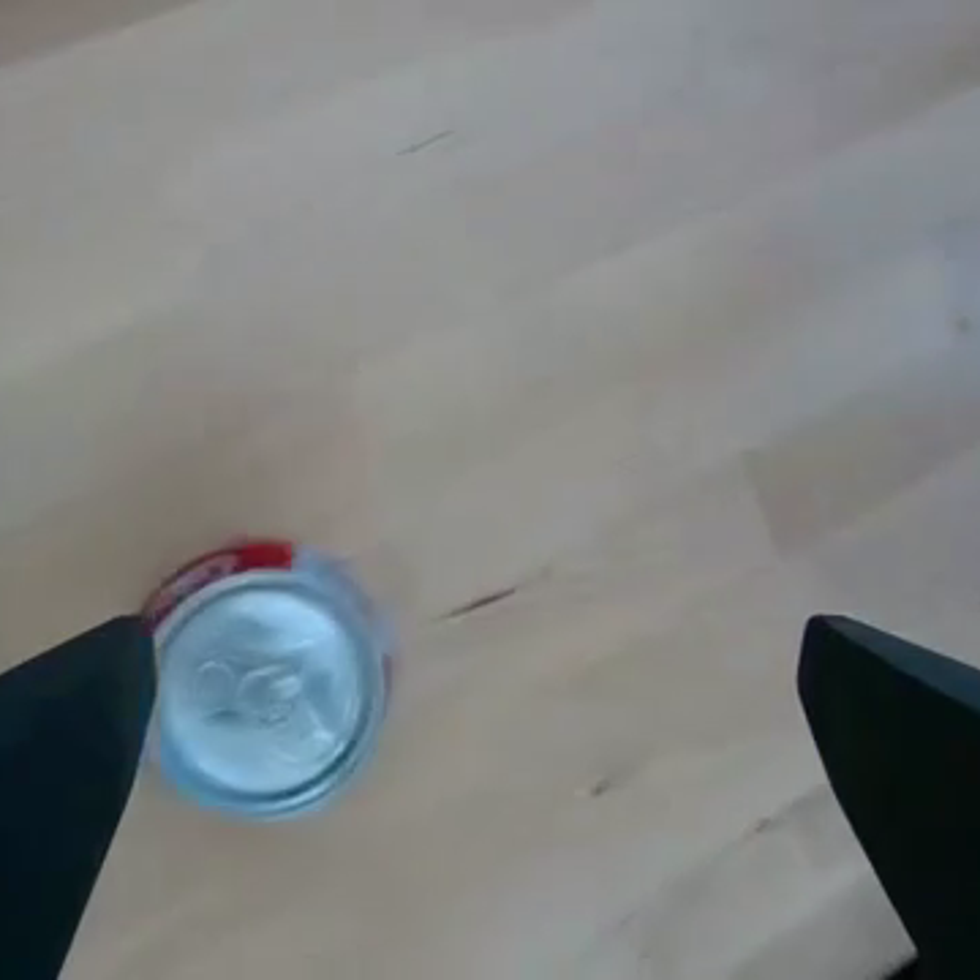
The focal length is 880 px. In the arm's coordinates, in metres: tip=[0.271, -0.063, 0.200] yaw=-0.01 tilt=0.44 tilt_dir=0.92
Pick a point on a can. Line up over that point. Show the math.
Can: at (273, 638)
Spot straight below the gripper: (327, 585)
Offset right in the image ≈ -0.012 m
Offset up in the image ≈ -0.011 m
Image right, in the arm's axes = (cos(yaw), sin(yaw)) = (cos(-0.01), sin(-0.01)) = (1.000, -0.010)
Image up, in the arm's axes = (-sin(yaw), cos(yaw)) = (0.010, 1.000)
Move = offset right × image right + offset up × image up = -0.012 × (1.000, -0.010) + (-0.011) × (0.010, 1.000) = (-0.012, -0.011) m
Goal = tip + move = (0.271, -0.063) + (-0.012, -0.011) = (0.259, -0.074) m
Distance to move = √((-0.012)² + (-0.011)²) = 0.016 m
Lined up to begin with (within 0.02 m)? 0.016 < 0.02, so yes
